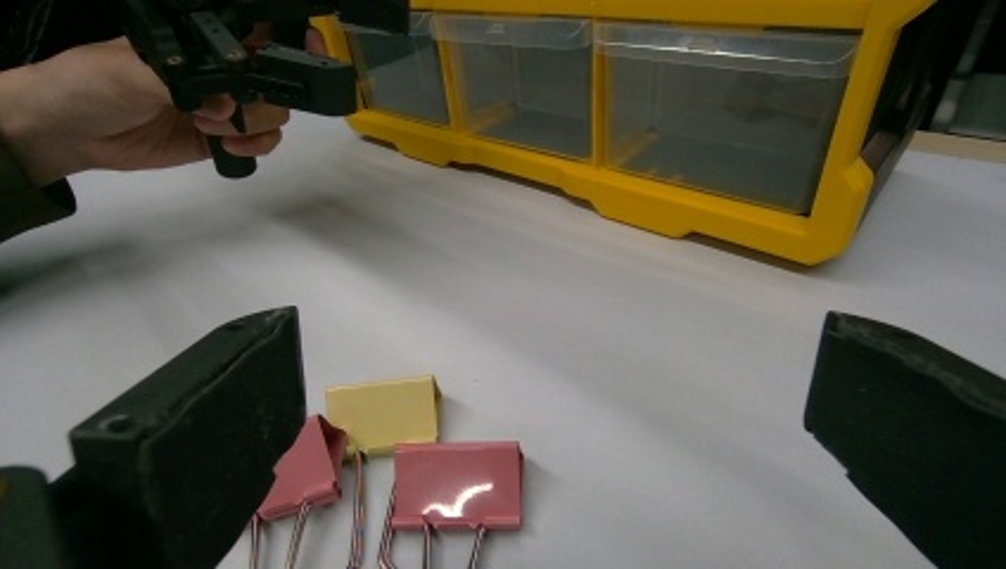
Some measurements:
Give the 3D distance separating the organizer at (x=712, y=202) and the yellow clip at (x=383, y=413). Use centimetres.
about 18.9 cm
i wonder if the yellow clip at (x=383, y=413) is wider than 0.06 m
no
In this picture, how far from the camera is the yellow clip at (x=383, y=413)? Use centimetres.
about 19.1 cm
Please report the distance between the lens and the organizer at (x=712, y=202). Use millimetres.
about 262 mm
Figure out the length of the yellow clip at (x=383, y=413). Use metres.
about 0.040 m
